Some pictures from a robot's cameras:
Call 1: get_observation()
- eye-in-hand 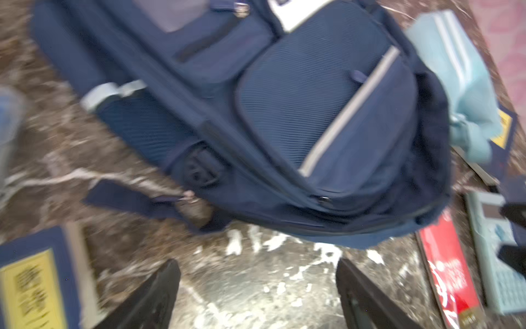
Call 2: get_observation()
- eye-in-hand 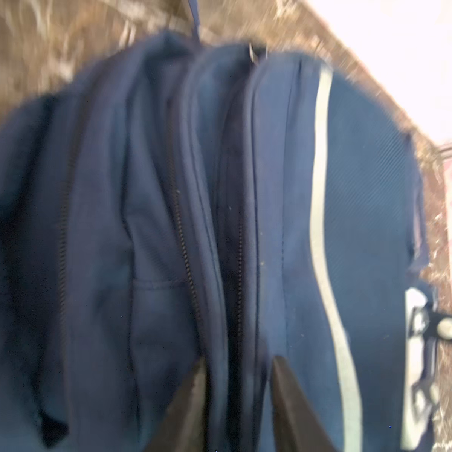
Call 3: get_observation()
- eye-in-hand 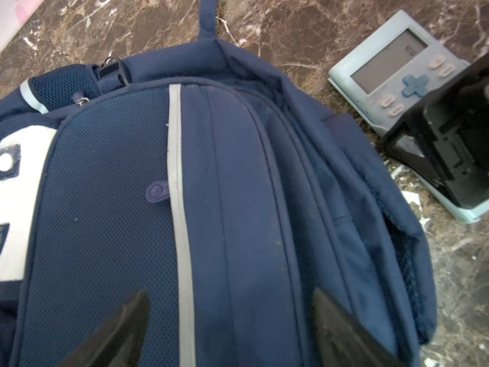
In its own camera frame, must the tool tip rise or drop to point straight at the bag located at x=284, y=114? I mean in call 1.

up

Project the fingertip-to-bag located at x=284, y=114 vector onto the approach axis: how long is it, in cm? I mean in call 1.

11.8 centimetres

